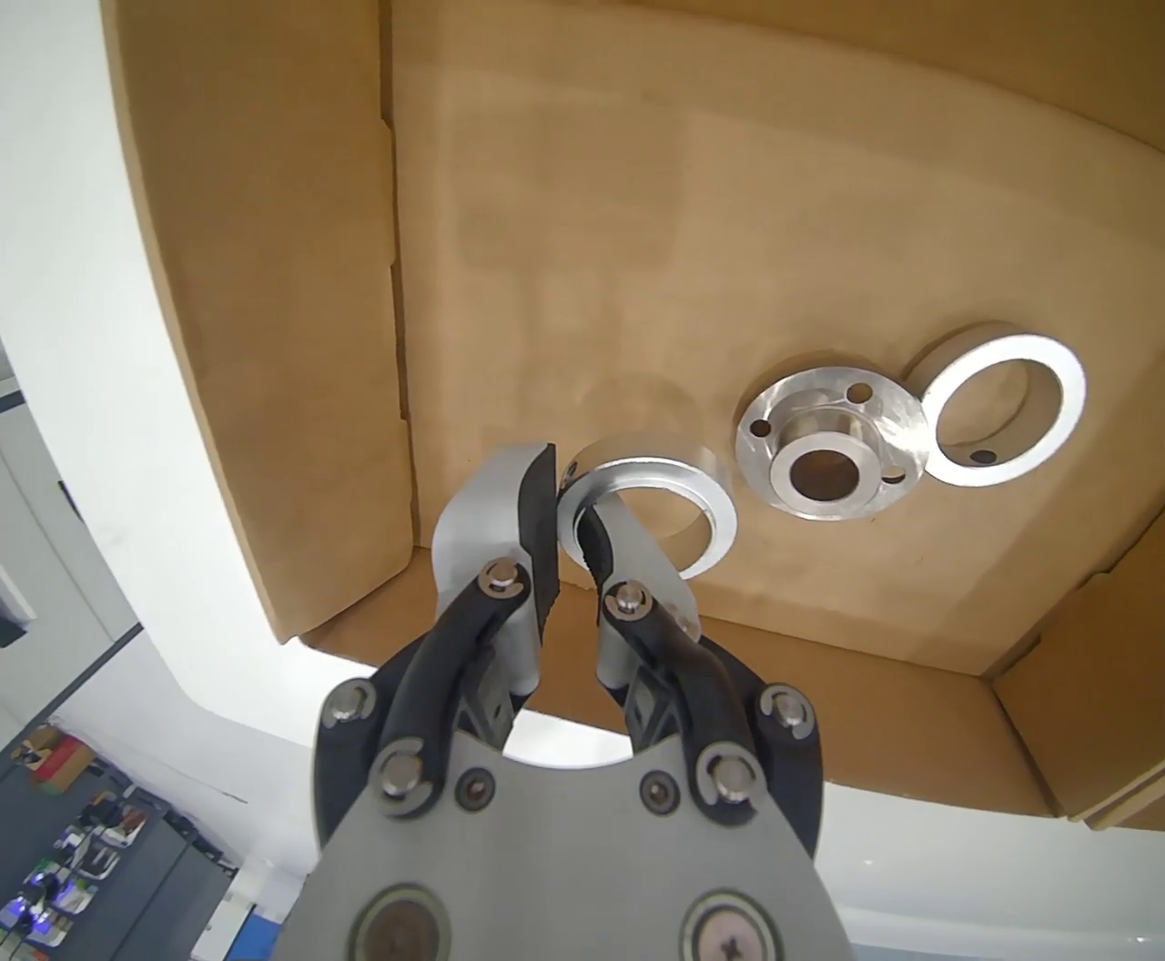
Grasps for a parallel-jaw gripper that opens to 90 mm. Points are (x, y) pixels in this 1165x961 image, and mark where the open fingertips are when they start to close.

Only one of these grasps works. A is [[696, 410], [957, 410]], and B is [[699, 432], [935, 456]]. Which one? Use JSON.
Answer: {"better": "B", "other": "blocked"}

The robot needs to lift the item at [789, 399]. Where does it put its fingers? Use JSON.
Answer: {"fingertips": [[805, 530], [848, 302]]}

